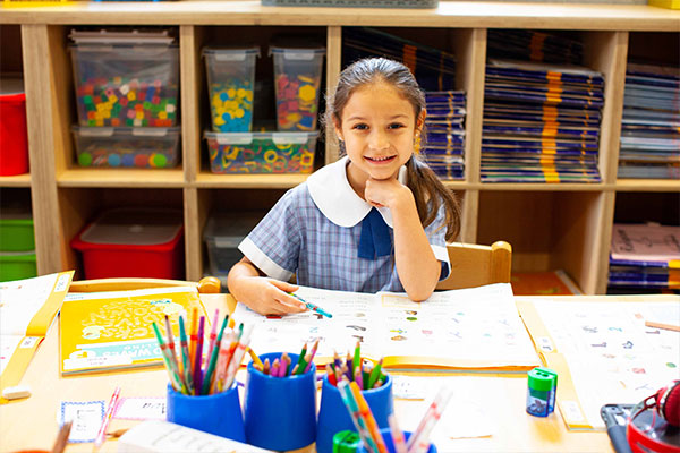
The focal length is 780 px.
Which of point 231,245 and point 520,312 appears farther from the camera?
point 231,245

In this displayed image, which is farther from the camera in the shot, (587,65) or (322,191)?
(587,65)

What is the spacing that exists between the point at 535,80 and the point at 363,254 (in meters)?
1.02

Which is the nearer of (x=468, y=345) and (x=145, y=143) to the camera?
(x=468, y=345)

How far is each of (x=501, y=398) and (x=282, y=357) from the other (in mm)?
315

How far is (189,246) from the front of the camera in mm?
2225

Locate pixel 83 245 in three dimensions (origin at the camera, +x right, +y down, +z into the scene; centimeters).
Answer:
(-75, 5, 227)

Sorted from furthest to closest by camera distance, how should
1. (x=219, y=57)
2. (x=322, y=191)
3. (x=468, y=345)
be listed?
(x=219, y=57) > (x=322, y=191) > (x=468, y=345)

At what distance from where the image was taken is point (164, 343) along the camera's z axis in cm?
82

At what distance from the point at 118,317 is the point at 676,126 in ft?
5.78

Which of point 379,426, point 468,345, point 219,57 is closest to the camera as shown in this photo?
point 379,426

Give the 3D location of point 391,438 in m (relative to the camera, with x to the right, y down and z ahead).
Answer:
(0.05, 0.21, 0.75)

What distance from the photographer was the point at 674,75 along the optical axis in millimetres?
2262

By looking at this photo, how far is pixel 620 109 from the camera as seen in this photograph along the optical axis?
2.19 metres

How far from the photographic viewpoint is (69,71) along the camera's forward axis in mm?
2244

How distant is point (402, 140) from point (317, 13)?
865 mm

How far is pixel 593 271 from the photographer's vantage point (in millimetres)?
2297

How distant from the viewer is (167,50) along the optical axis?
2.18 metres

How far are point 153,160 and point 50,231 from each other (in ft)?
1.16

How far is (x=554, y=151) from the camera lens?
7.43 ft

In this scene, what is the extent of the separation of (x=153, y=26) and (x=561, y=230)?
145 centimetres

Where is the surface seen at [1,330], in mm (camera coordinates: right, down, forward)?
(-513, 157, 1178)

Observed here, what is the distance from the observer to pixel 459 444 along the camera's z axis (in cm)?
91
